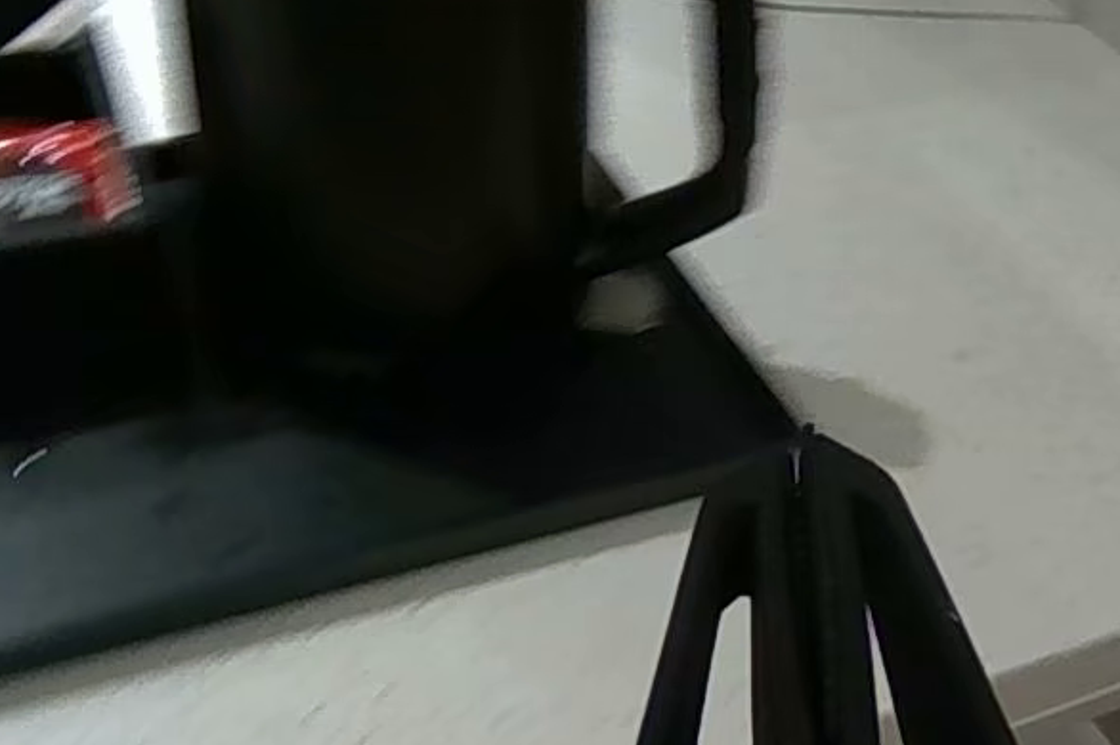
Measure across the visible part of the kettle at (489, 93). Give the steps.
Real span ≈ 15.8 cm
Opposite edges: (199, 93), (757, 93)
Span in the image = 757 - 199 = 558 px
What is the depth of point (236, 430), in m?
0.39
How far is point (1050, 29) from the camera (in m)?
0.69
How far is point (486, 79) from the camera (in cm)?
33.6
